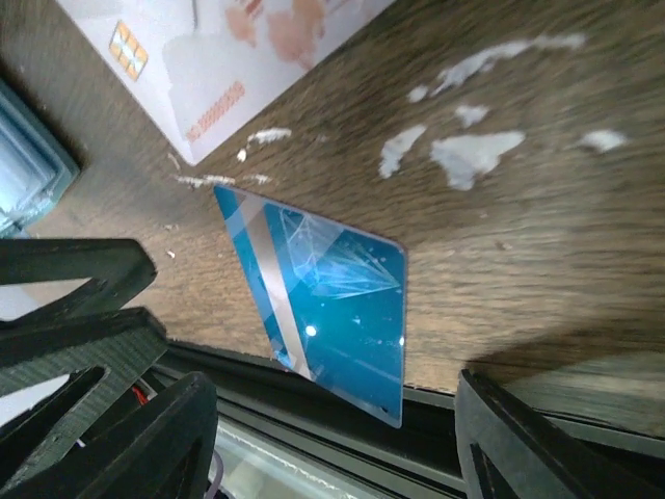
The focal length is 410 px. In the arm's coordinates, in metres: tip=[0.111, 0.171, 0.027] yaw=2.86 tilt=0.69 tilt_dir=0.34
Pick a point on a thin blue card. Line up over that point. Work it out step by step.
Thin blue card: pixel (326, 281)
Going straight down, the gripper lands at: (378, 337)
Error right in the image: about -0.016 m
Error up in the image: about 0.012 m
Image right, in the arm's axes = (cos(yaw), sin(yaw)) = (cos(2.86), sin(2.86)) = (-0.961, 0.278)
Image up, in the arm's axes = (-sin(yaw), cos(yaw)) = (-0.278, -0.961)
Move = error right * image right + error up * image up = -0.016 * (-0.961, 0.278) + 0.012 * (-0.278, -0.961) = (0.012, -0.016) m
Target = tip + move = (0.111, 0.171) + (0.012, -0.016) = (0.123, 0.155) m
Distance to move = sqrt(0.012^2 + (-0.016)^2) = 0.02000 m
Lined up already (within 0.02 m)? 0.02000 >= 0.02, so no
